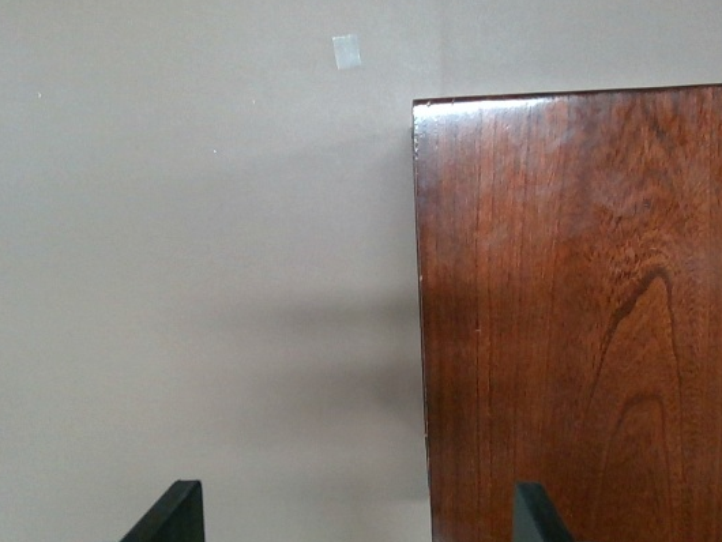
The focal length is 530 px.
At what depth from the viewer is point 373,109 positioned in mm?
536

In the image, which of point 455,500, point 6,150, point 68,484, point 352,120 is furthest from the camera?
point 68,484

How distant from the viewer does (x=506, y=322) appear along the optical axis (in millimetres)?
349

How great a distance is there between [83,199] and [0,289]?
0.145m

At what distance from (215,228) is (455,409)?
1.095 feet

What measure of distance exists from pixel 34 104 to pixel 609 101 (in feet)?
1.793

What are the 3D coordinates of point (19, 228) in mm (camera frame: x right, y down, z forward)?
(-366, -45, 589)

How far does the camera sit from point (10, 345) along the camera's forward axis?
24.20 inches

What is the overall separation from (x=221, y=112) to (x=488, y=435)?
0.404 metres

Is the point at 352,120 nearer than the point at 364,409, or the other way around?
the point at 352,120

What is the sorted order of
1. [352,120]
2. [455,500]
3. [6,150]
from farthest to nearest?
[6,150]
[352,120]
[455,500]

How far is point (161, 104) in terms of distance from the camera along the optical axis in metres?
0.552

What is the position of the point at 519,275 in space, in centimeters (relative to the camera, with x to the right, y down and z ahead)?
(10.5, 0.3, 34.3)

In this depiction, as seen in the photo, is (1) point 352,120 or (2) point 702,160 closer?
(2) point 702,160

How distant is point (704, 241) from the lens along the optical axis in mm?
331

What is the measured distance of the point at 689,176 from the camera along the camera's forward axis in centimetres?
32.4

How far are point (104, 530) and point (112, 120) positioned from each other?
485 mm

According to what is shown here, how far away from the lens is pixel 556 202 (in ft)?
1.093

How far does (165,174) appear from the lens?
0.565m

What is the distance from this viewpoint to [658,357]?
347 mm

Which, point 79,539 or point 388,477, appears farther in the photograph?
point 79,539

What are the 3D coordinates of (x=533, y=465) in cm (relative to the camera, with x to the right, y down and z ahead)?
(12.4, 14.0, 36.7)

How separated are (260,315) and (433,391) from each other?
0.276 meters
